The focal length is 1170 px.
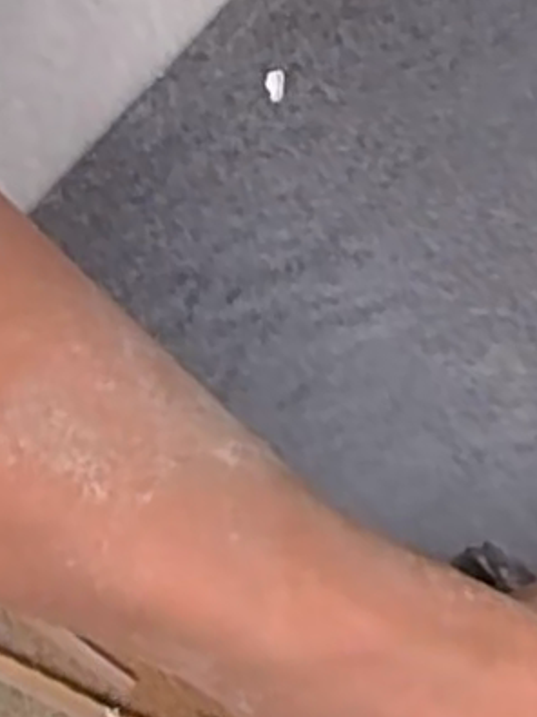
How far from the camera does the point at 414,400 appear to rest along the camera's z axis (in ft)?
1.19

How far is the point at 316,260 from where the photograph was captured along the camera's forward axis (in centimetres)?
37.0

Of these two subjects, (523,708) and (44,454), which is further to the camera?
(523,708)

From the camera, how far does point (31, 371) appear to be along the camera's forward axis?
19.7 cm

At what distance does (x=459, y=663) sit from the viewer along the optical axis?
219 mm

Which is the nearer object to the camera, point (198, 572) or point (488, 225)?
point (198, 572)

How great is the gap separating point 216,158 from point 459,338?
96 millimetres

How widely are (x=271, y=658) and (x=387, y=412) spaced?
0.523 feet

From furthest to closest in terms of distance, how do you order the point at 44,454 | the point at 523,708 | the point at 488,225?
the point at 488,225, the point at 523,708, the point at 44,454

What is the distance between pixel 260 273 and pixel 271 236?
1.2cm

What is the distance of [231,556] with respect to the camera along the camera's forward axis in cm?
20.6

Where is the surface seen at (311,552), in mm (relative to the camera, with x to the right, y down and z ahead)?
(8, 35, 212)

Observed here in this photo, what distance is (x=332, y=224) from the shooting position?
14.69 inches

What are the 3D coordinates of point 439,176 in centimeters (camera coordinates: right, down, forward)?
(5.5, -5.9, 37.8)

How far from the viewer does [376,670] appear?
21.4cm

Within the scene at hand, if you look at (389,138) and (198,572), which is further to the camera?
(389,138)

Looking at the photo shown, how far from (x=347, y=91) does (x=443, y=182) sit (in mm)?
44

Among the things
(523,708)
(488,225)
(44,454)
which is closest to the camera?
(44,454)

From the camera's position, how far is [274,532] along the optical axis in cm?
21.0

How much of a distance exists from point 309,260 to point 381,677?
0.586 ft

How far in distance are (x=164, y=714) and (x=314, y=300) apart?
0.15 m

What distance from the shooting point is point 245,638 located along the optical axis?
208 millimetres

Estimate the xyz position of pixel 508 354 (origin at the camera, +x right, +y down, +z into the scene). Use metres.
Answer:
(0.075, -0.001, 0.367)
